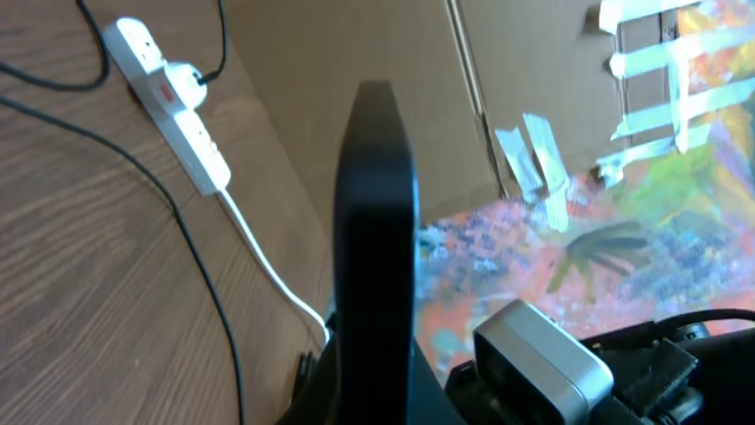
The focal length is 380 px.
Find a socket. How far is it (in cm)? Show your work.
Position in the image: (171, 93)
Endpoints: (151, 117), (200, 85)
Apparent span = √((200 − 151)² + (117 − 85)²) = 59 px
Physical span ≈ 6.6 cm
Distance = focal length × physical span ÷ apparent span = 380 × 6.6 ÷ 59 = 42.5 cm
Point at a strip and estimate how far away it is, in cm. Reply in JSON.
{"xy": [729, 95], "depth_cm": 88.8}
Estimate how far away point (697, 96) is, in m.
0.885
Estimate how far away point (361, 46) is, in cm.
78.8
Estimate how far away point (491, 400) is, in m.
0.178
